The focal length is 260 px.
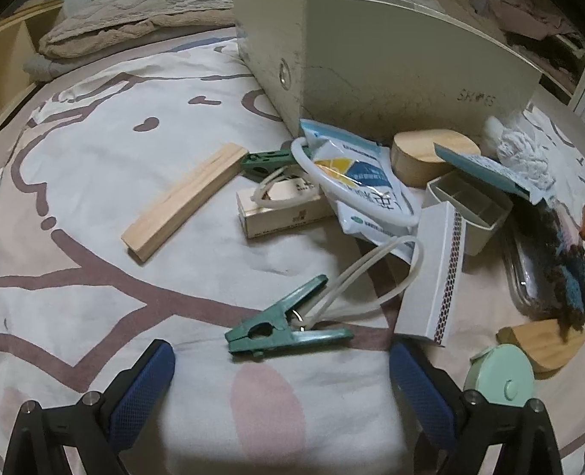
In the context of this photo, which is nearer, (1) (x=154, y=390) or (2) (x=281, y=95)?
(1) (x=154, y=390)

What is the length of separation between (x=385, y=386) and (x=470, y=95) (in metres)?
0.245

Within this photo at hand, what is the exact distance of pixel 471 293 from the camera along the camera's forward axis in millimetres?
120

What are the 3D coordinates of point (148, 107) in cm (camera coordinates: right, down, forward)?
(-14.5, -13.9, 21.9)

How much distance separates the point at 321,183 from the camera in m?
0.111

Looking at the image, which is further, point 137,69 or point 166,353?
point 137,69

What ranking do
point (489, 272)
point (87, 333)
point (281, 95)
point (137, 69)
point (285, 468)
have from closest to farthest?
point (285, 468) < point (87, 333) < point (489, 272) < point (281, 95) < point (137, 69)

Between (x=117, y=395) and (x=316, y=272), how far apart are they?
100 mm

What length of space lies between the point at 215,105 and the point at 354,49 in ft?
0.468

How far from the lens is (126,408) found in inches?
2.24

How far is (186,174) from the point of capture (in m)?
0.150

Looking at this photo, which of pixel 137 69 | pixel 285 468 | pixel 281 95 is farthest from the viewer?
pixel 137 69

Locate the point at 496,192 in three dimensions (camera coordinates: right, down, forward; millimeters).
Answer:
(128, -33, 128)

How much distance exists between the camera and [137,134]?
7.47 inches

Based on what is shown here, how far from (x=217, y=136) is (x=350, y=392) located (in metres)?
0.190

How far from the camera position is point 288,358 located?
10.0cm

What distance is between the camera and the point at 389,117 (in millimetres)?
183

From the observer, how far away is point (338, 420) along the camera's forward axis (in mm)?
85

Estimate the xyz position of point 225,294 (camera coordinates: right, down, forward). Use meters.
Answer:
(-0.031, 0.026, 0.116)

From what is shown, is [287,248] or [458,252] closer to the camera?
[458,252]

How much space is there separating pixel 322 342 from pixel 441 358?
0.197ft

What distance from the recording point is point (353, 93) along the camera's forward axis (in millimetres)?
157

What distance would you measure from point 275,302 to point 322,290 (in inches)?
0.88
